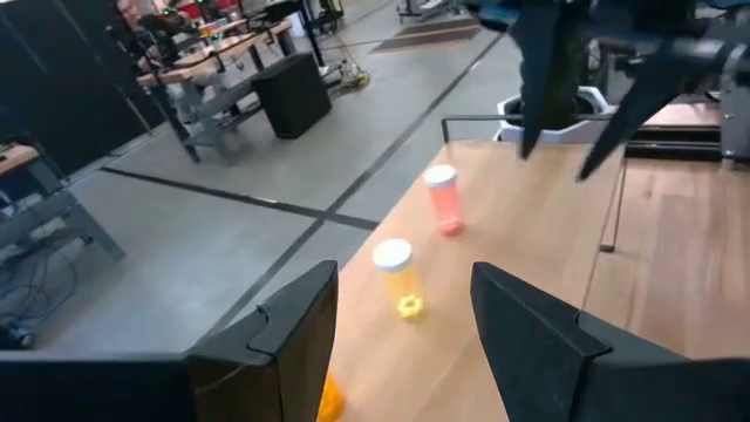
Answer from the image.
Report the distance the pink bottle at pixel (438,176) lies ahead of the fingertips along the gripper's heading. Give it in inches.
8.5 in

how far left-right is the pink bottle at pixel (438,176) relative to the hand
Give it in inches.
1.6 in to the right

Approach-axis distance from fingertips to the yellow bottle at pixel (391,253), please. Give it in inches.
5.4 in

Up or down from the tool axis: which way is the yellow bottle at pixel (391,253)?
down

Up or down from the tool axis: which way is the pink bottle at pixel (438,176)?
down

